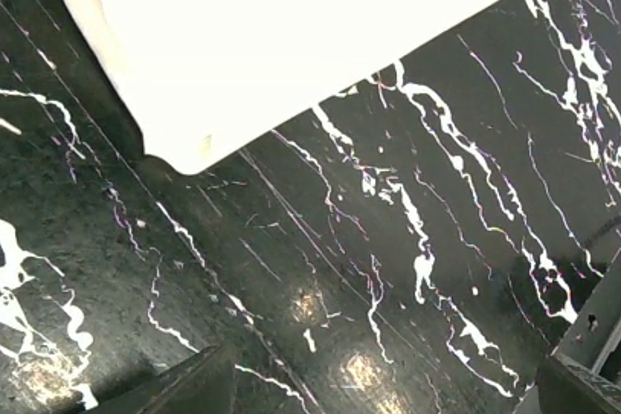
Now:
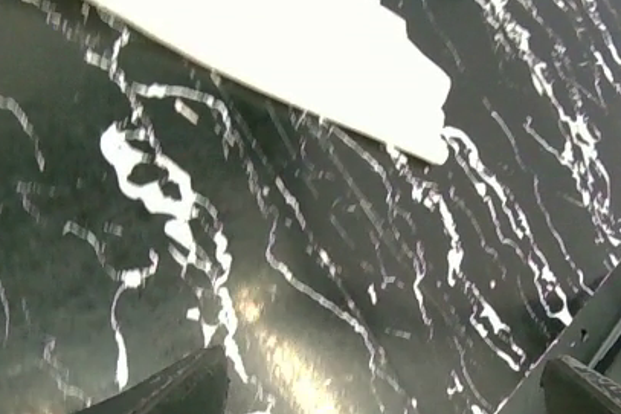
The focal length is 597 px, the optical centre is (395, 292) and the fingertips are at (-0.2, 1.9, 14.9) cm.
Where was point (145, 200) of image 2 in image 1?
out of view
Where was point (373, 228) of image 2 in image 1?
[308, 246]
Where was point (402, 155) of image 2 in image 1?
[346, 134]
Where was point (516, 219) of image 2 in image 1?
[505, 195]
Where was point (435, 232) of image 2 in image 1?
[396, 235]
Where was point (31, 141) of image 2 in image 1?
out of view
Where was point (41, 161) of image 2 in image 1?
out of view
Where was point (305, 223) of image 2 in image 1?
[206, 259]
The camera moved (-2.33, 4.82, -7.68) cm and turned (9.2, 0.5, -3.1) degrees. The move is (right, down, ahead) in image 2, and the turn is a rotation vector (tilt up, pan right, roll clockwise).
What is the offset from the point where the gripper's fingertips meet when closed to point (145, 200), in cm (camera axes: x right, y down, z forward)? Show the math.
In image 1: out of view, so can't triangulate
Depth by eye ≈ 22.7 cm
Right of the camera = (x - centre x) · depth / focal length = (145 - 395) · 22.7 / 597 = -9.5 cm
Down from the camera = (y - centre y) · depth / focal length = (200 - 292) · 22.7 / 597 = -3.5 cm
Offset = (right, down, depth) - fingertips = (-9.5, -3.5, 22.7) - (-0.2, 1.9, 14.9) = (-9.3, -5.4, 7.8) cm
Is that point where the fingertips would close? no
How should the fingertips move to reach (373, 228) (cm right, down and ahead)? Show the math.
In image 1: (308, 246)
Lens distortion: small
Corrected for the turn = (308, 246) rotated by (-9.2, -0.5, 3.1) degrees = (303, 337)
Shift in y = 337 - 228 = 109 px
Pixels from centre = 337 - 292 = 45 px
Depth = (focal length · move down - pixels from centre · move ahead) / shift = (597 · 4.82 - 45 · (-7.68)) / 109 = (2877.54 - (-345.6)) / 109 = 3223.14 / 109 = 29.6 cm
Right of the camera = (x - centre x) · depth / focal length = (373 - 395) · 29.6 / 597 = -1.1 cm
Down from the camera = (y - centre y) · depth / focal length = (228 - 292) · 29.6 / 597 = -3.2 cm
Offset = (right, down, depth) - fingertips = (-1.1, -3.2, 29.6) - (-0.2, 1.9, 14.9) = (-0.9, -5.1, 14.7) cm
Is that point where the fingertips would close? no
